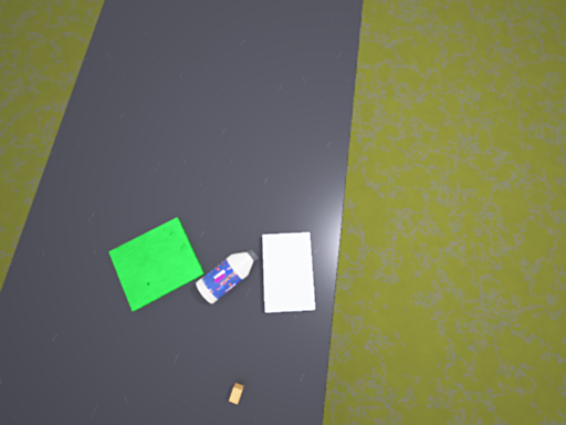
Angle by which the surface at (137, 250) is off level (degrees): 0 deg
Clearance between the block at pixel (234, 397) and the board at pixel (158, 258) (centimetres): 24 centimeters
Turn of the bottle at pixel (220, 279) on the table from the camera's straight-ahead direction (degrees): 50 deg
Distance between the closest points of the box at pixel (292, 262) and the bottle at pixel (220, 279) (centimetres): 1 centimeter
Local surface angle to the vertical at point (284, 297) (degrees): 90 deg
